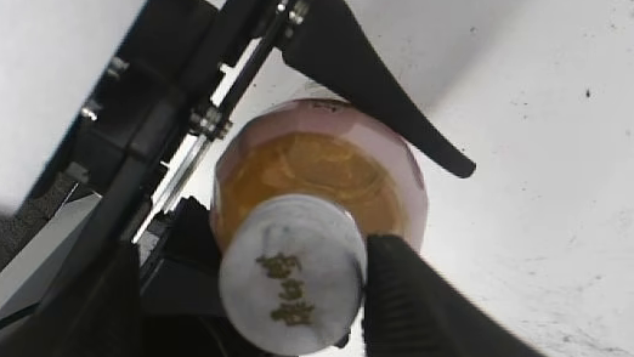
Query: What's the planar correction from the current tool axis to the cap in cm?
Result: I'd say 0.8 centimeters to the right and 0.2 centimeters up.
